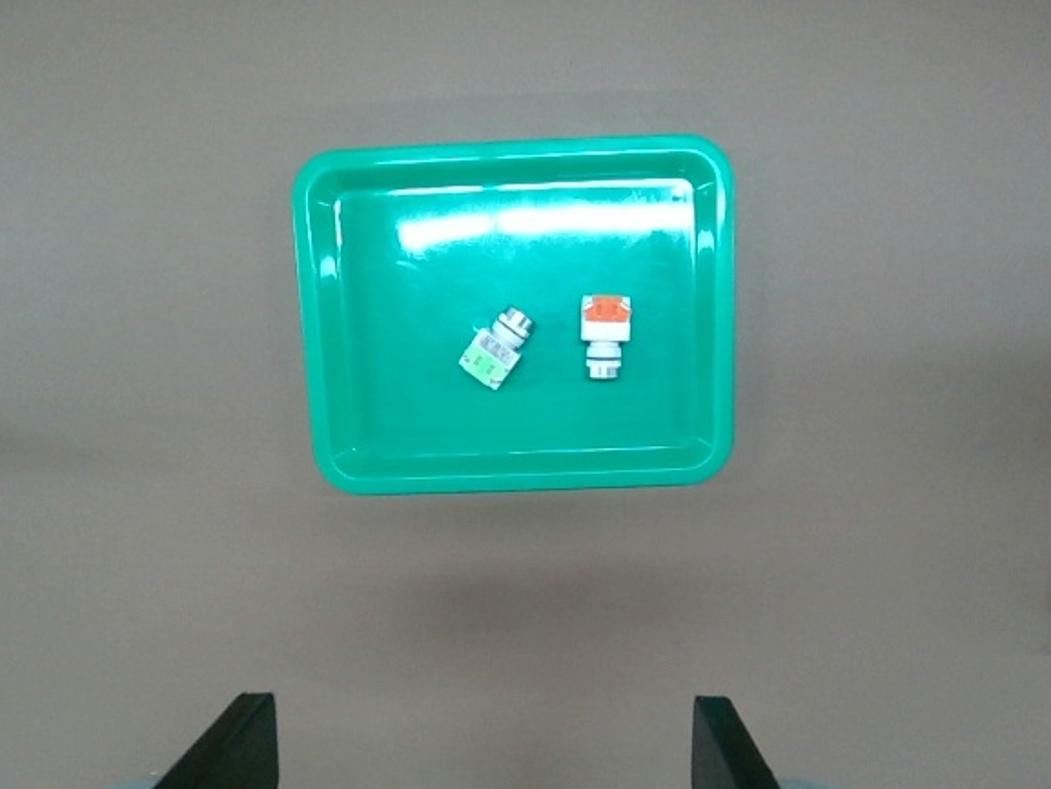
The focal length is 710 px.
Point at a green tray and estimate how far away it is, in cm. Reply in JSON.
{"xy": [423, 241], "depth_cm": 56.0}
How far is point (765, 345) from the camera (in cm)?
56.5
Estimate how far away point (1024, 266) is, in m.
0.550
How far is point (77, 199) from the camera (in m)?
0.560
